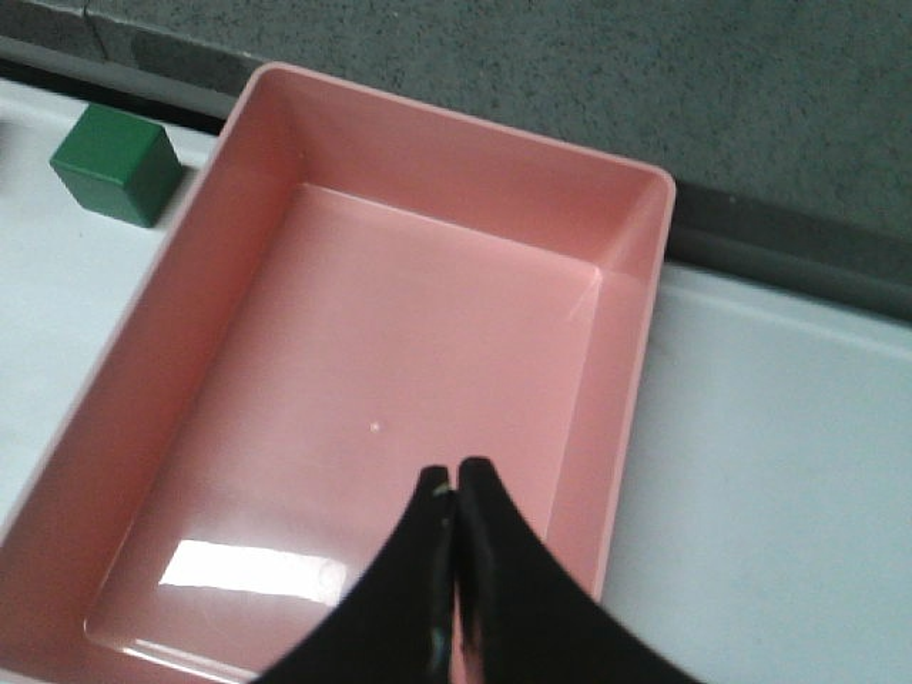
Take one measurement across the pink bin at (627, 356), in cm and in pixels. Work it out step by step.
Physical span: about 23.9 cm
Opposite edges: (100, 362), (623, 457)
Span in the image = sqrt((623 - 100)^2 + (457 - 362)^2) = 532 px
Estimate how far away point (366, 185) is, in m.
0.46
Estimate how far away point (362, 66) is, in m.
0.41
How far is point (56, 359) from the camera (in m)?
0.41
